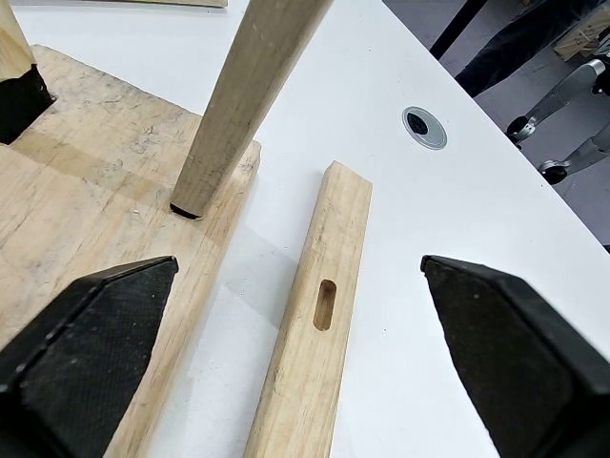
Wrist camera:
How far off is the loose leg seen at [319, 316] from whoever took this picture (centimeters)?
16.7
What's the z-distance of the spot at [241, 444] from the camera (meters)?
0.142
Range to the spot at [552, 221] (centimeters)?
33.5
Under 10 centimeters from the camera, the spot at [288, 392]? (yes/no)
No
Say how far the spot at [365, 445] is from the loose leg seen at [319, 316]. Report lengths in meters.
0.076
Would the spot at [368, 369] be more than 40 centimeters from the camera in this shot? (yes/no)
No
